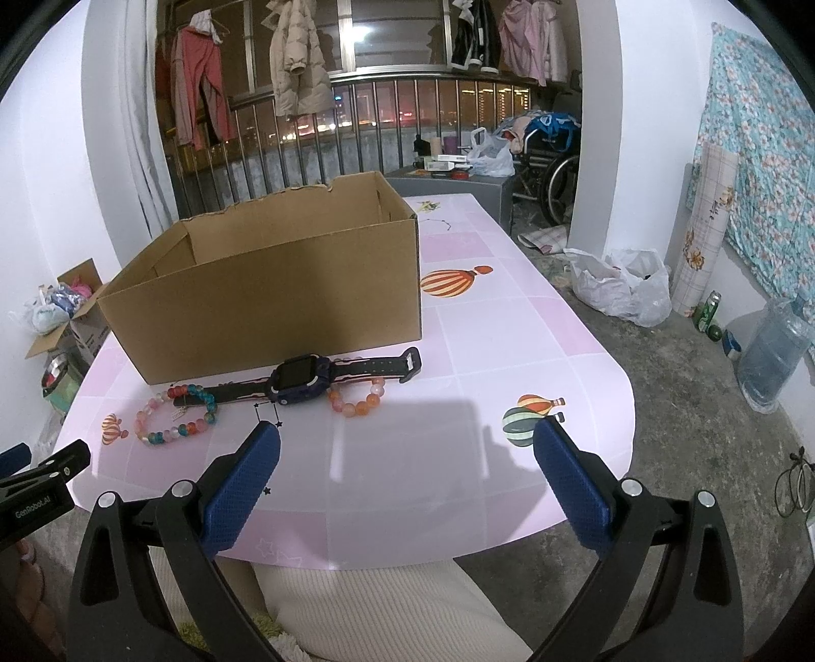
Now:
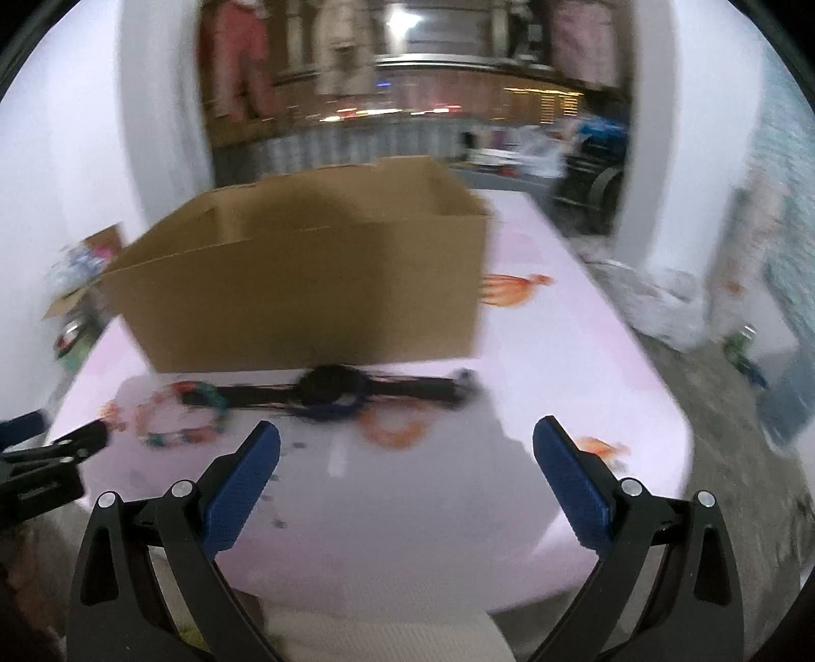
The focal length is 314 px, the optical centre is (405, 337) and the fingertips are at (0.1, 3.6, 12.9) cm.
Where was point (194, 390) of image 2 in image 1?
[186, 392]
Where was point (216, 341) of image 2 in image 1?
[202, 348]
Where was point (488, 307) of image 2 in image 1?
[436, 298]
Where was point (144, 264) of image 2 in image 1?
[133, 287]
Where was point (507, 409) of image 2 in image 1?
[455, 378]
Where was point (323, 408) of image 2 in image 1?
[296, 391]
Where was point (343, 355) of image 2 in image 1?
[309, 347]
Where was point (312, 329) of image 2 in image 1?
[282, 328]
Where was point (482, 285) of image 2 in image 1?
[431, 281]
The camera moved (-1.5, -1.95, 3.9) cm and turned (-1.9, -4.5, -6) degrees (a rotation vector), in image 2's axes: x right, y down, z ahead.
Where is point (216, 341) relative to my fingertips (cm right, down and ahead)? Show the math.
Match in image 1: (202, 348)
Lens distortion: too large to triangulate
Depth by eye ≈ 19.6 cm
Right of the camera ≈ -13.6 cm
Down from the camera ≈ 0.3 cm
Offset = (right, down, depth) - fingertips = (-13.6, 0.3, 19.6) - (0.1, 3.6, 12.9) = (-13.7, -3.3, 6.7) cm
Between the fingers? no
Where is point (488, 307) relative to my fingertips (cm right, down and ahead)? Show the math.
Match in image 1: (436, 298)
Lens distortion: too large to triangulate
Depth by eye ≈ 28.3 cm
Right of the camera ≈ 7.7 cm
Down from the camera ≈ -2.8 cm
Offset = (right, down, depth) - fingertips = (7.7, -2.8, 28.3) - (0.1, 3.6, 12.9) = (7.6, -6.4, 15.4) cm
Between the fingers? no
